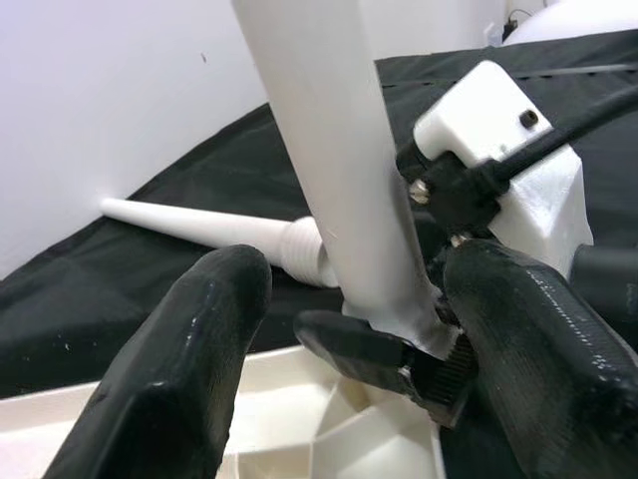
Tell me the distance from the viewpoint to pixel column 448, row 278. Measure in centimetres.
9.8 cm

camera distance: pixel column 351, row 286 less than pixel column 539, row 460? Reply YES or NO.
NO

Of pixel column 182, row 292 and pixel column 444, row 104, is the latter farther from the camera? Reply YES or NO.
YES

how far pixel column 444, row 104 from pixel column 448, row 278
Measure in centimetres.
6.2 cm

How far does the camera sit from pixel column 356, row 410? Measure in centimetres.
16.9 cm

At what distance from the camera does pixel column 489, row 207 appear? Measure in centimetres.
12.9 cm

